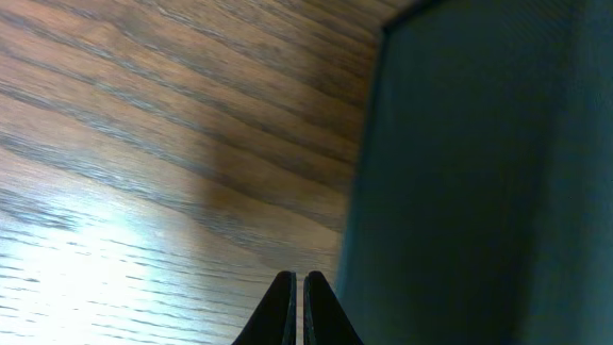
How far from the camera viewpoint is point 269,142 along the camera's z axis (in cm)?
12.9

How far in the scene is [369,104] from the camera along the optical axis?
13.9 cm

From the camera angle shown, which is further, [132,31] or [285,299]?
[132,31]

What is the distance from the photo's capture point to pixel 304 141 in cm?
13.3

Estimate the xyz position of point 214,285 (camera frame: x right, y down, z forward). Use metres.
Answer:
(-0.034, 0.042, 0.129)

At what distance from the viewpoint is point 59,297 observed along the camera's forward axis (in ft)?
0.376

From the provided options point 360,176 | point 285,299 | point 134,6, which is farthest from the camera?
point 360,176

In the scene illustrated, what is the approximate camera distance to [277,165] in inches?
5.15

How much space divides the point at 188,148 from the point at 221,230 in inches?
1.27

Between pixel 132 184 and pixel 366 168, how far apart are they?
0.086 meters

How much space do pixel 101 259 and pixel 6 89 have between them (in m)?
0.062

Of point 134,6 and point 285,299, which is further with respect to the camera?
point 134,6

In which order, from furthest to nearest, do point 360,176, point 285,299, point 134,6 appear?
point 360,176 → point 134,6 → point 285,299

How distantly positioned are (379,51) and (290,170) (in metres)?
0.060

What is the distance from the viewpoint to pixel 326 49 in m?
0.132

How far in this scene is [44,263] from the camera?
112 mm

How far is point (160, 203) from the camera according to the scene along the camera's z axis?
0.121m

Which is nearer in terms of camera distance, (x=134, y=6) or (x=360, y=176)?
(x=134, y=6)

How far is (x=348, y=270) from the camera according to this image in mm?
142

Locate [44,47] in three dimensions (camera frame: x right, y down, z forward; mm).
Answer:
(-84, -40, 106)

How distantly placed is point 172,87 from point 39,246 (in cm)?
6.9

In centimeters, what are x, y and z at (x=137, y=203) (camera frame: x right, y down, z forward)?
(-5.9, 1.1, 11.9)

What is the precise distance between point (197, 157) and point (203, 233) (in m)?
0.028
